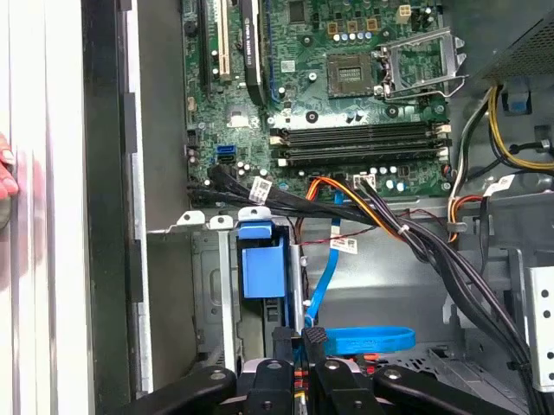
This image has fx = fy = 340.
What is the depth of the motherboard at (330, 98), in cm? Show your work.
Physical span ≈ 24.4 cm
Opposite edges: (186, 98), (445, 98)
Span in the image = 445 - 186 = 259 px
Distance from the camera = focal length × physical span / span in the image = 340 × 24.4 / 259 = 32.0 cm
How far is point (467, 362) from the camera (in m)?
0.30
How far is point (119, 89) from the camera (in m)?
0.17
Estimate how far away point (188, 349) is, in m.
0.30
